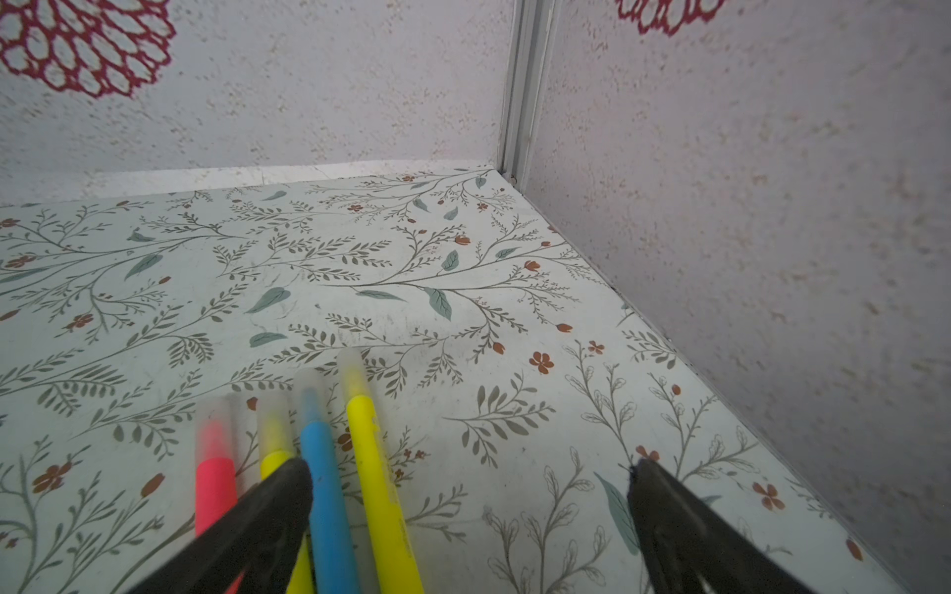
Operator: Operator question: how far should I jog the arm left/right and up/down to center on the yellow pen near (397, 574)?
[A] 0.029 metres right and 0.069 metres up [B] 0.029 metres left and 0.069 metres up [C] 0.029 metres right and 0.069 metres down [D] 0.029 metres left and 0.069 metres down
Robot: D
Operator: The short translucent whitish pen cap near (213, 411) closer than 0.14 metres to the fingertips?
[A] Yes [B] No
Robot: B
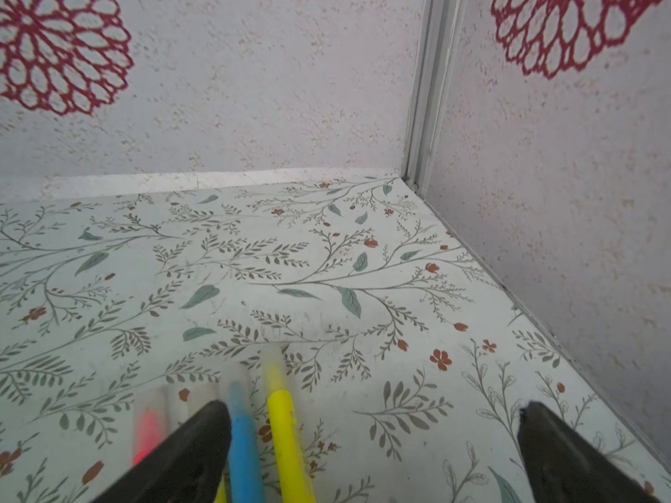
Operator: Operator question: how far should I jog the arm left/right and up/down to center on the yellow pen near (296, 489)?
[A] 0.040 metres right and 0.087 metres up [B] 0.040 metres left and 0.087 metres down [C] 0.040 metres right and 0.087 metres down [D] 0.040 metres left and 0.087 metres up
Robot: B
Operator: The translucent whitish pen cap near (269, 354) closer than 0.27 metres to the fingertips?
[A] Yes [B] No
Robot: A
